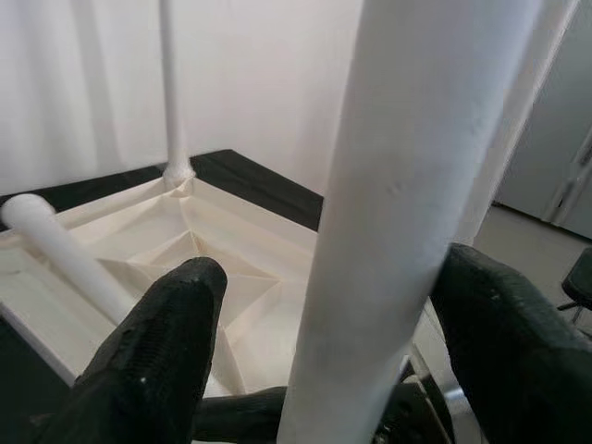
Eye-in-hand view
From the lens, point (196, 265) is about 9.5 centimeters away.
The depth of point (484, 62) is 6.5 centimeters.
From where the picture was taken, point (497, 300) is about 7.2 centimeters away.
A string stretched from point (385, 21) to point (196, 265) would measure 6.8 centimeters.
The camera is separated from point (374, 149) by 7.3 centimeters.
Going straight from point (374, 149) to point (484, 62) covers 2.4 centimeters.
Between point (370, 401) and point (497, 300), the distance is 4.6 centimeters.
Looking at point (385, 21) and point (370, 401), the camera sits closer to point (385, 21).
